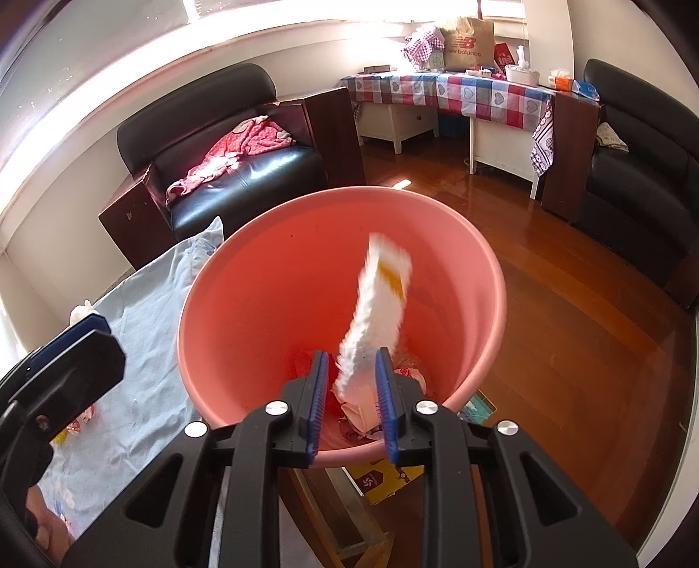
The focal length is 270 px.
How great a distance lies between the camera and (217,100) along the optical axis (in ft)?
2.997

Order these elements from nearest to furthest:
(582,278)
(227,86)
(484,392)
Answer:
1. (484,392)
2. (582,278)
3. (227,86)

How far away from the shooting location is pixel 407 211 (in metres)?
0.224

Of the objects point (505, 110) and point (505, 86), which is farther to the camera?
point (505, 110)

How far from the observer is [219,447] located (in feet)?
0.207

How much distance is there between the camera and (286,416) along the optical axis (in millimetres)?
75

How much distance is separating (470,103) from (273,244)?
1.191 m

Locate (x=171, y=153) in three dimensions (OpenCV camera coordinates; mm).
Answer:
(-793, -600, 888)

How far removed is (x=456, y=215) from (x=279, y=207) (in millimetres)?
156

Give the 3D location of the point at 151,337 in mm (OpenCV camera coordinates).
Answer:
(-208, 51, 223)

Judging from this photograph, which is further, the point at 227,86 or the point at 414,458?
the point at 227,86

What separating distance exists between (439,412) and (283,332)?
231 millimetres

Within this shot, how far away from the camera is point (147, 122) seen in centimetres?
77.2

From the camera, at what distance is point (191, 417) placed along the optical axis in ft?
0.483

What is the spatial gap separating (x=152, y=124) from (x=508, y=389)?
1.630m

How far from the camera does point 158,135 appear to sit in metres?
0.830

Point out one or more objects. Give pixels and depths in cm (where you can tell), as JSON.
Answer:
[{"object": "white crumpled wrapper", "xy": [378, 302]}, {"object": "pink plastic bin", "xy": [341, 280], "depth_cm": 29.6}]

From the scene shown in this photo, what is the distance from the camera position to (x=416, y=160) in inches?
55.79
